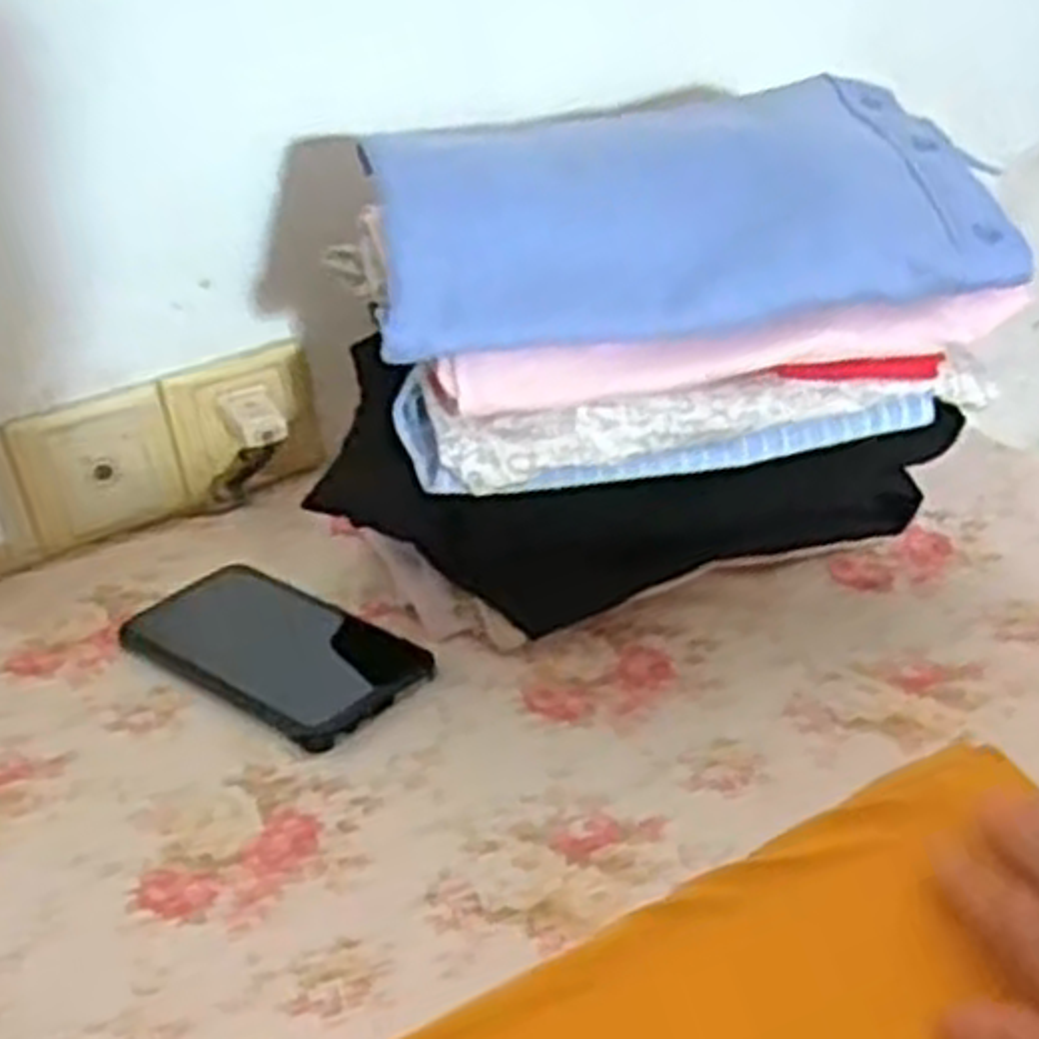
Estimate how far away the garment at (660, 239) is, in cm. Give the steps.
Edges: (383, 320), (1023, 234)
Physical size ≈ 31.3 cm
Size in the image = sqrt((1023 - 383)^2 + (320 - 234)^2) = 646 px
Focal length ≈ 1380 px
Distance from the camera = focal length * physical size / size in the image = 1380 * 31.3 / 646 = 66.9 cm
